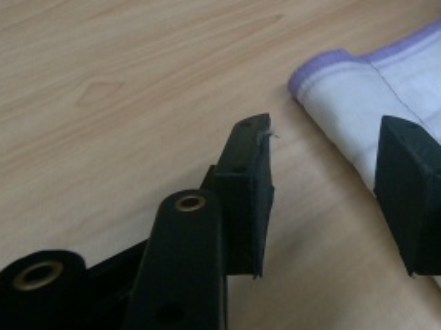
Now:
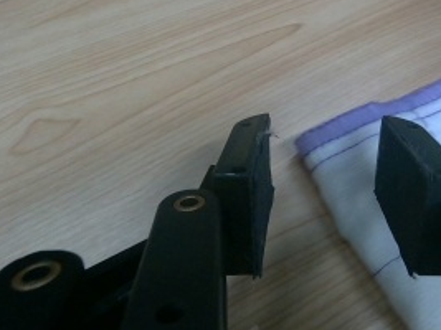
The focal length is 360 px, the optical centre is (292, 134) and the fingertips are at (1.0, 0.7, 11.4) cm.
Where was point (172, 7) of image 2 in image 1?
[184, 6]
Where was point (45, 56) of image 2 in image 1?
[93, 42]
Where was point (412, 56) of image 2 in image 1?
[365, 34]
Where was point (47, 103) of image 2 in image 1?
[99, 72]
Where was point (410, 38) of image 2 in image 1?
[364, 22]
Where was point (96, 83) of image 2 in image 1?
[133, 58]
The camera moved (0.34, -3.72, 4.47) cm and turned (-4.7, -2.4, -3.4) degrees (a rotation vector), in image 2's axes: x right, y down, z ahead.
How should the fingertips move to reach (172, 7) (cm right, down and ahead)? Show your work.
In image 1: (184, 6)
Lens distortion: small
Corrected for the turn = (184, 6) rotated by (4.7, 2.4, 3.4) degrees = (206, -33)
Disparity in y = -33 - 7 = -40 px
Pixels from centre = -33 - 134 = -167 px
Depth = (focal length * move down - pixels from centre * move ahead) / disparity = (360 * (-3.72) - (-167) * 4.47) / (-40) = (-1339.2 - (-746.49)) / (-40) = -592.71 / (-40) = 14.8 cm
Right of the camera = (x - centre x) * depth / focal length = (172 - 292) * 14.8 / 360 = -4.9 cm
Down from the camera = (y - centre y) * depth / focal length = (7 - 134) * 14.8 / 360 = -5.2 cm
Offset = (right, down, depth) - fingertips = (-4.9, -5.2, 14.8) - (1.0, 0.7, 11.4) = (-5.9, -5.9, 3.4) cm
Between the fingers? no
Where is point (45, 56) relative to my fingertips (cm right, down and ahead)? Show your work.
In image 1: (93, 42)
Lens distortion: small
Corrected for the turn = (93, 42) rotated by (4.7, 2.4, 3.4) degrees = (114, 1)
Disparity in x = 114 - 45 = 69 px
Pixels from centre = 114 - 292 = -178 px
Depth = (focal length * move right - pixels from centre * move ahead) / disparity = (360 * 0.34 - (-178) * 4.47) / 69 = (122.4 - (-795.66)) / 69 = 918.06 / 69 = 13.3 cm
Right of the camera = (x - centre x) * depth / focal length = (45 - 292) * 13.3 / 360 = -9.1 cm
Down from the camera = (y - centre y) * depth / focal length = (56 - 134) * 13.3 / 360 = -2.9 cm
Offset = (right, down, depth) - fingertips = (-9.1, -2.9, 13.3) - (1.0, 0.7, 11.4) = (-10.1, -3.6, 1.9) cm
Between the fingers? no
